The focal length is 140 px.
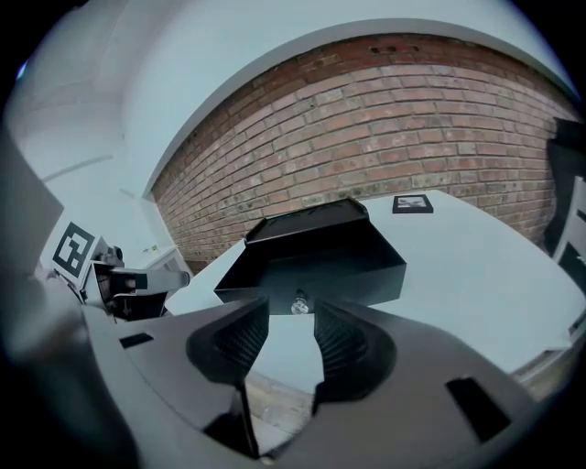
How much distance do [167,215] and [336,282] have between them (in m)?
1.86

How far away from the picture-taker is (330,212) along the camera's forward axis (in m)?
0.29

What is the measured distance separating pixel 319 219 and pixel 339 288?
0.16 meters

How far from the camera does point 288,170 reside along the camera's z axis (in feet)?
1.96

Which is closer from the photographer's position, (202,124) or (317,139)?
(317,139)

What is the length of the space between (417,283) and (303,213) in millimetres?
264

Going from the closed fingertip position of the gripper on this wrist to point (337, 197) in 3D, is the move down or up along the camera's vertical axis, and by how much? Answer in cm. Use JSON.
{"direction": "up", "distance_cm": 20.3}

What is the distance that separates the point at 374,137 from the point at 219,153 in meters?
0.79

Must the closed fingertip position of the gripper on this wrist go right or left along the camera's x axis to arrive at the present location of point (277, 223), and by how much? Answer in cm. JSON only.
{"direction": "left", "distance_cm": 3.5}

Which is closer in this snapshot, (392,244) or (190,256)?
(392,244)

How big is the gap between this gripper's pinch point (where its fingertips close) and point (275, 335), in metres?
0.09

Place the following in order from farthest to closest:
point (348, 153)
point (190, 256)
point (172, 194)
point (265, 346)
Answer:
point (190, 256)
point (172, 194)
point (348, 153)
point (265, 346)

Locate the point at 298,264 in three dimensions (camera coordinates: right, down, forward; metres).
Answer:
(0.005, 0.062, 0.260)

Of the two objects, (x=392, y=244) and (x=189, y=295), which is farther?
(x=189, y=295)

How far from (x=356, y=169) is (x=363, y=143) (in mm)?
108

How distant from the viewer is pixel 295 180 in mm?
609

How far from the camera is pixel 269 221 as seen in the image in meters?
0.37

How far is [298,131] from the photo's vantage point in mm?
506

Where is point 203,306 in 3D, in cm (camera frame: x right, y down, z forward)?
(-18.5, 15.1, 22.9)

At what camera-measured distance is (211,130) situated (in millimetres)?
626

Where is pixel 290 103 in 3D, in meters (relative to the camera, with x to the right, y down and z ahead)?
(-0.019, -0.544, 0.458)

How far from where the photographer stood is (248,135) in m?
0.58

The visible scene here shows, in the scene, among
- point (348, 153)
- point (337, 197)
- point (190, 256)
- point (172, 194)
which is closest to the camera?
point (348, 153)

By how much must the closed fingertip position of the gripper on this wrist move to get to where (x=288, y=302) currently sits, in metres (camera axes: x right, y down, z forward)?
(-0.001, 0.033, 0.050)

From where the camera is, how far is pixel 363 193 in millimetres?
529

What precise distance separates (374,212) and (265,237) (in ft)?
1.09

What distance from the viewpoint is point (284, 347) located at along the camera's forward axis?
13.1 centimetres
